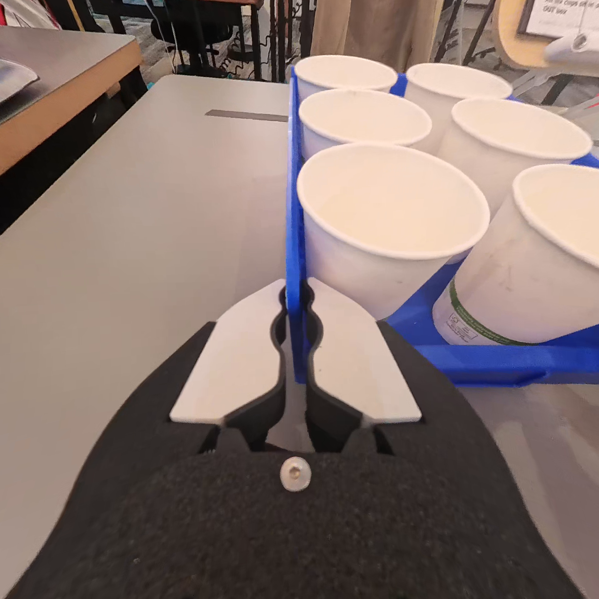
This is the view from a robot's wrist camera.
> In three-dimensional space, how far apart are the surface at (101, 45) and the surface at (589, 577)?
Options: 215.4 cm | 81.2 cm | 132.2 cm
81.2 cm
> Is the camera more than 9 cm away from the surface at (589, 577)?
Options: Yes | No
Yes
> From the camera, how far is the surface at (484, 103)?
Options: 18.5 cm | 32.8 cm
18.5 cm
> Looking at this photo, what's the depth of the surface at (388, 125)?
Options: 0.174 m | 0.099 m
0.174 m
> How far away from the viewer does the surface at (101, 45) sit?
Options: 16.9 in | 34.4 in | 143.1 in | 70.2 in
16.9 in
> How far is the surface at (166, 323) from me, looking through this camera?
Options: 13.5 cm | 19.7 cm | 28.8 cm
19.7 cm
